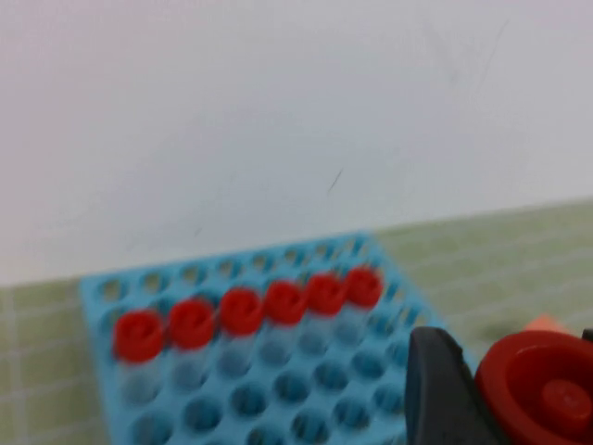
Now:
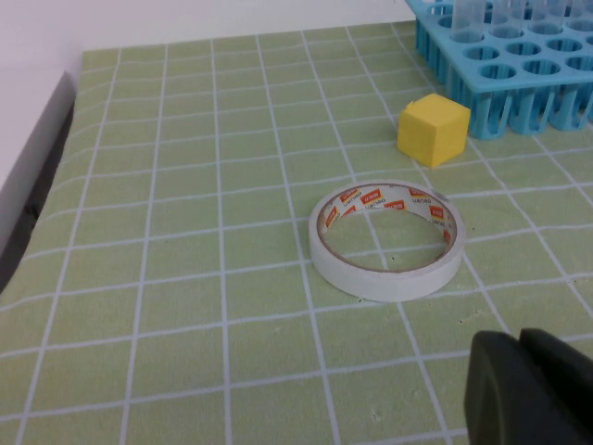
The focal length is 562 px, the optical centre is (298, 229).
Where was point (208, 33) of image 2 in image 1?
out of view
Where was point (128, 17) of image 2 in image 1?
out of view
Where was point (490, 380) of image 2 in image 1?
on the gripper
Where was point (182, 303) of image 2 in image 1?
out of view
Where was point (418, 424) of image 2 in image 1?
out of view
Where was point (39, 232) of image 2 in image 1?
out of view
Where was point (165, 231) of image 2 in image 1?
out of view
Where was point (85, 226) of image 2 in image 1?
out of view
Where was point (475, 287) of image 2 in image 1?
out of view
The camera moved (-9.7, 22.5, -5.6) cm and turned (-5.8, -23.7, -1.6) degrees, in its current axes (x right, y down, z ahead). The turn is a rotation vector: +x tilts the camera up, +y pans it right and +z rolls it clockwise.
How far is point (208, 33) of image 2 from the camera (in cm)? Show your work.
Match in image 1: out of view, so can't triangulate
Depth by eye ≈ 67.4 cm
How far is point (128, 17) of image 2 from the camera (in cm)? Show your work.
Match in image 1: out of view, so can't triangulate
Depth by eye ≈ 65.1 cm
